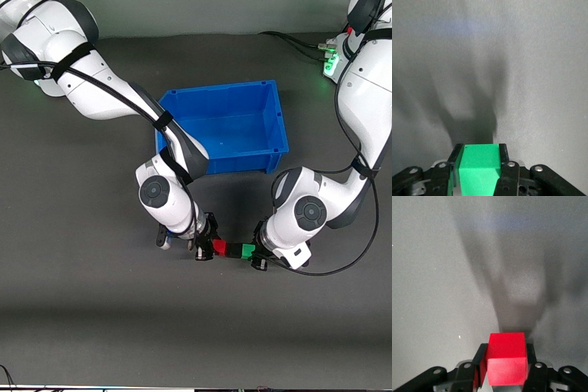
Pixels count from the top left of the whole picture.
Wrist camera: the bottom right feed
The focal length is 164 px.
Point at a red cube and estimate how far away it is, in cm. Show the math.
Location: (506, 357)
Edges: (505, 332), (507, 385)
Span in the image = sqrt((507 - 505)**2 + (385 - 332)**2) = 53 px
Actual span ~ 4.7 cm
Depth = focal length * actual span / span in the image = 164 * 4.7 / 53 = 14.5 cm
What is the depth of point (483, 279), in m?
0.16
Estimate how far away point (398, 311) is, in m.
0.19
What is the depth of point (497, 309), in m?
0.17
